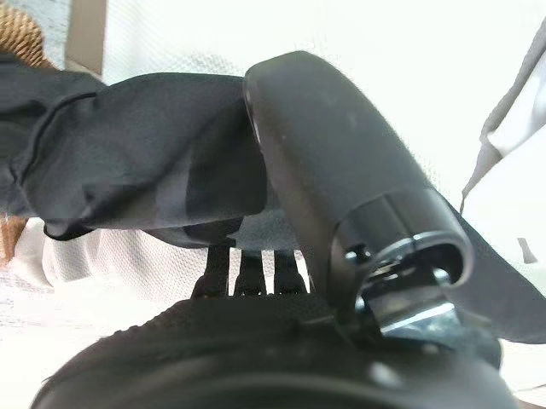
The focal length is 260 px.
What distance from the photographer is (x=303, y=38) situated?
0.576 ft

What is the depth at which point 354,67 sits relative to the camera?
17.7cm

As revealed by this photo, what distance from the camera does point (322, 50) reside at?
0.176m

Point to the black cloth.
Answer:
(129, 170)
